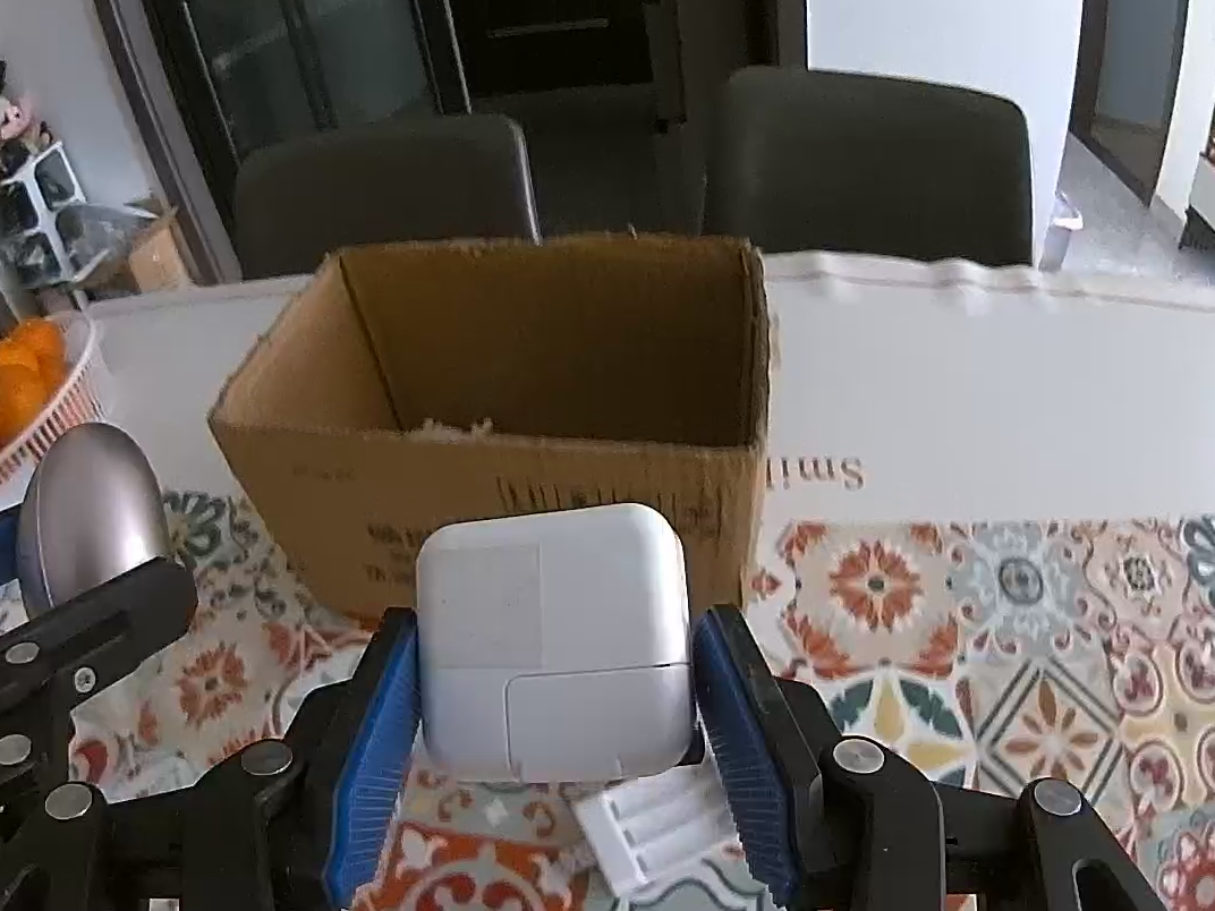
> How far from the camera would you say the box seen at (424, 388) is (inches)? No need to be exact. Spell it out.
seventeen inches
